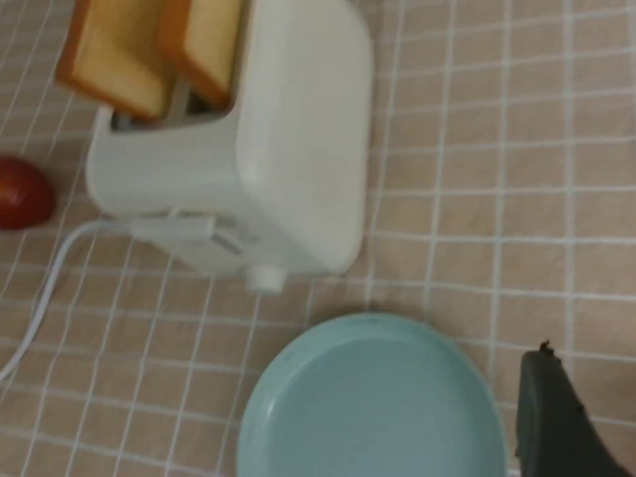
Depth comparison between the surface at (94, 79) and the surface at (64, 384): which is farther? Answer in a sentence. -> The surface at (64, 384) sits farther back.
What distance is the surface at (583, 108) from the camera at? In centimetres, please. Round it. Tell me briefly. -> Roughly 44cm.
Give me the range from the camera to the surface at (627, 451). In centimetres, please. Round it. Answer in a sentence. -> It's about 34cm away.
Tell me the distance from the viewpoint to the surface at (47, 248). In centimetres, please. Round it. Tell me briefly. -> Around 64cm.
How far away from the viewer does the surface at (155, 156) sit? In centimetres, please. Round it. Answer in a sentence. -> I'd estimate 35cm.
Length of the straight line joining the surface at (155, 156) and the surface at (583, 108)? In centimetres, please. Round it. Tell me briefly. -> Best guess: 31cm.
